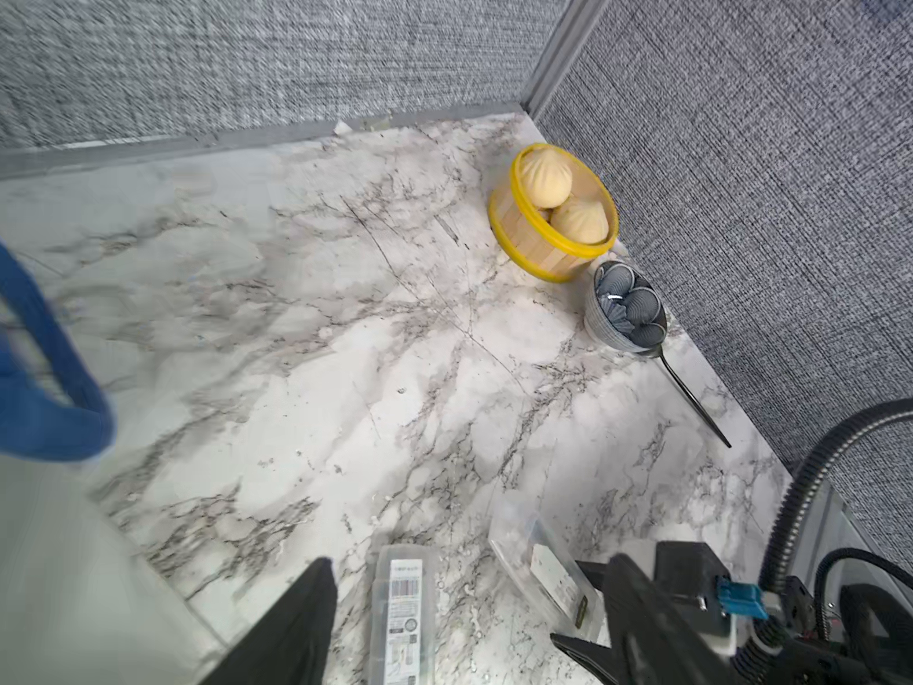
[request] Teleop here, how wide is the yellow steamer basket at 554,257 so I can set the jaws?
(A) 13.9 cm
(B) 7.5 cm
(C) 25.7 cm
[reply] (A)
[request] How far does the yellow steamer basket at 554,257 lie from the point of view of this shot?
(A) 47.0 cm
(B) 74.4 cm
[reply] (A)
